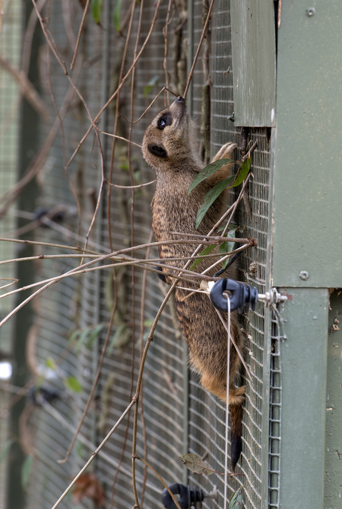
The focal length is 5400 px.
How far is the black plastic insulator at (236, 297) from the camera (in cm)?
518.6
